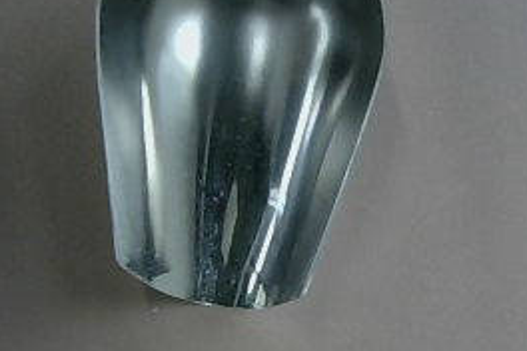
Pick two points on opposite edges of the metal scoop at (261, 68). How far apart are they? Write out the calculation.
Actual size: about 9.5 cm
Opposite edges: (98, 68), (380, 68)
Size in pixels = 380 - 98 = 282 px
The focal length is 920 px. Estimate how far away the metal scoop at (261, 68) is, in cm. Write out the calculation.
Depth = focal length * actual size / size in pixels = 920 * 9.5 / 282 = 31.0 cm
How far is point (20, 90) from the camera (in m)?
0.345
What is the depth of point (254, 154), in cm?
32.8
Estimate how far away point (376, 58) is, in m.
0.308
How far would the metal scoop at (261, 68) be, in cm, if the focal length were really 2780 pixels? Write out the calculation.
Depth = focal length * actual size / size in pixels = 2780 * 9.5 / 282 = 93.7 cm
